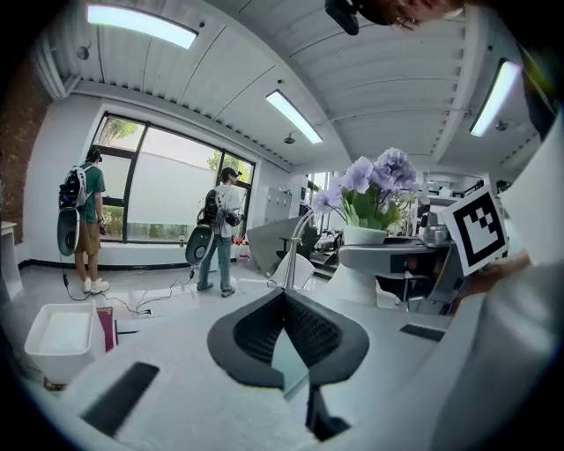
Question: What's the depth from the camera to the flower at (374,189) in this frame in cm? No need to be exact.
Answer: That's 14 centimetres.

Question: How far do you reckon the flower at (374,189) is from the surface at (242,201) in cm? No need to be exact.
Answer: That's roughly 347 centimetres.

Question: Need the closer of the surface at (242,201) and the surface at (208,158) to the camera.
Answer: The surface at (208,158) is nearer the lens.

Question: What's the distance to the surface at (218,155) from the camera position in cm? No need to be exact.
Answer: Close to 264 centimetres.

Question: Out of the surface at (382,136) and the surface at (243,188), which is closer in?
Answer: The surface at (382,136) is the nearer one.

